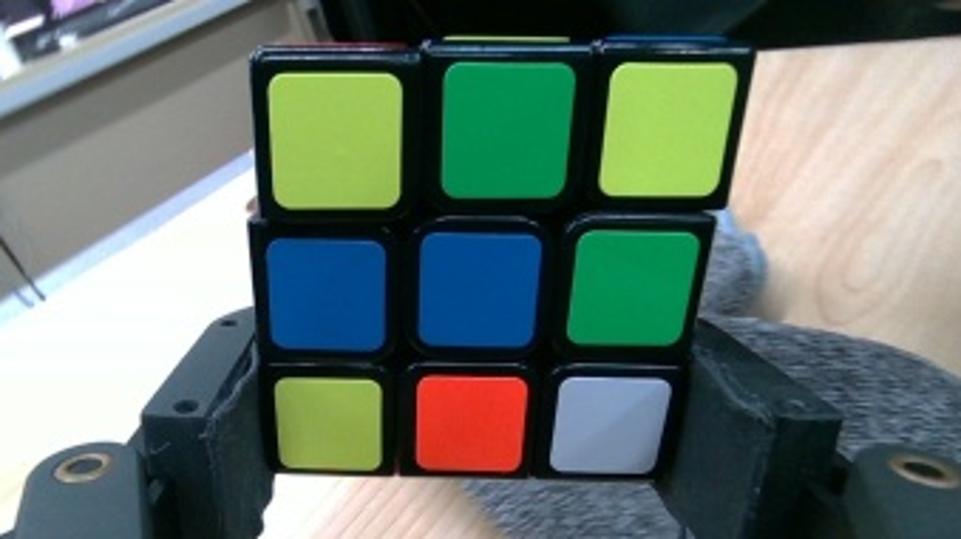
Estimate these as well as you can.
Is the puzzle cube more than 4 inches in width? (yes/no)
no

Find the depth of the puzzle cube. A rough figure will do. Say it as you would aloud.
three inches

